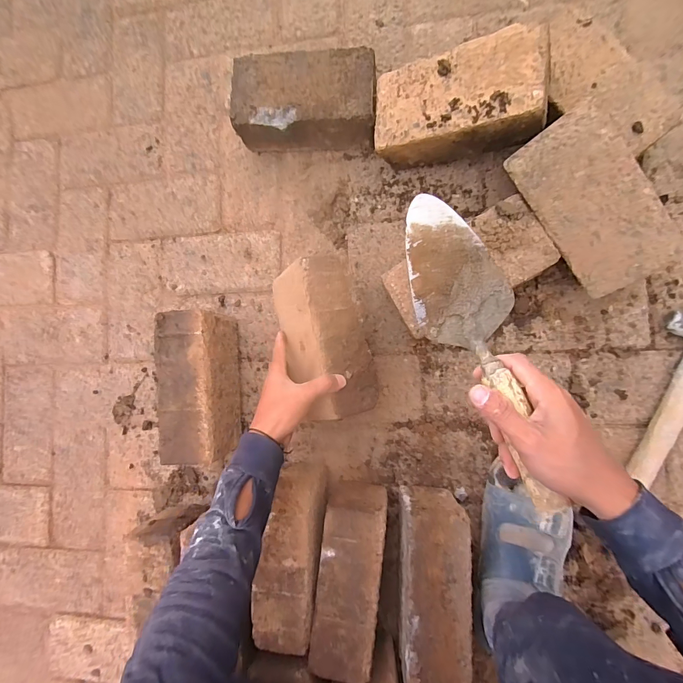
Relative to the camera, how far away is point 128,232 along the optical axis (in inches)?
25.14

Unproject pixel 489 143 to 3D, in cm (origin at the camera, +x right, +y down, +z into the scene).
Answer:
(19.7, -26.3, 47.3)

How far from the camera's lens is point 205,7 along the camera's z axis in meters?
0.636

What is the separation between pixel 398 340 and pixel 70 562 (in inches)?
27.49

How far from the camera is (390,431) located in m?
0.549

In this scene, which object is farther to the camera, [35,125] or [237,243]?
[35,125]

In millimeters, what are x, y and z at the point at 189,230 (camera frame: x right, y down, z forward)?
(-264, -192, 619)

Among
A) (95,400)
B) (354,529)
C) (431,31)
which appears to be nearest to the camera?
(354,529)

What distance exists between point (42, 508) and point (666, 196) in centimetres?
112.1

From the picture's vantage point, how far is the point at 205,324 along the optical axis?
49.2 centimetres

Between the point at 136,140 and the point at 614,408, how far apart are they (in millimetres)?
898

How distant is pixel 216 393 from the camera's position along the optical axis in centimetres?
50.1

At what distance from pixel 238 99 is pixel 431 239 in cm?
39.6

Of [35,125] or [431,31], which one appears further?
[35,125]

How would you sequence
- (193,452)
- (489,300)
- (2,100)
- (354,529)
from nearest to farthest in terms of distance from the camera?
(489,300), (354,529), (193,452), (2,100)

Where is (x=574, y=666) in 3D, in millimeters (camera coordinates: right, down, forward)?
(154, 215, 236)

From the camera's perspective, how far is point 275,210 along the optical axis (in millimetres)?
601

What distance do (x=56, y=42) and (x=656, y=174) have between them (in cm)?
106.8

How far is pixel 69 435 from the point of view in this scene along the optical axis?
25.08 inches

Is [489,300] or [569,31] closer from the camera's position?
[489,300]

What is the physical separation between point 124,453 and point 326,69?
69.0 centimetres

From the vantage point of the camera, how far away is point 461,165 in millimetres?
554

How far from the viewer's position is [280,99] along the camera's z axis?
51.7 cm
